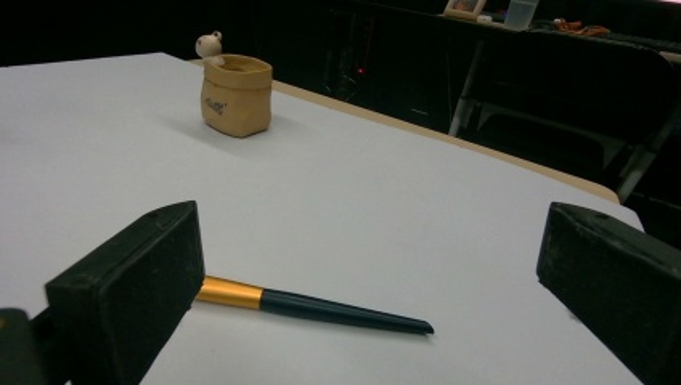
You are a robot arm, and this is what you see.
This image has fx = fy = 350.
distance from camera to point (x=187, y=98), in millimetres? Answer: 491 mm.
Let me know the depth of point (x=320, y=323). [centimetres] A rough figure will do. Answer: About 21 cm.
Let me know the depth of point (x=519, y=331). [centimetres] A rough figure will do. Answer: It's 22 cm away.
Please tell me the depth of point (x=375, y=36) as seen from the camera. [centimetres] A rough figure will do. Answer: Roughly 195 cm from the viewpoint.
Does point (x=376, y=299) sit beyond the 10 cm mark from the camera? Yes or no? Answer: Yes
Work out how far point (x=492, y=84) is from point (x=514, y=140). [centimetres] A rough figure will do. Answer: Just about 22 cm.
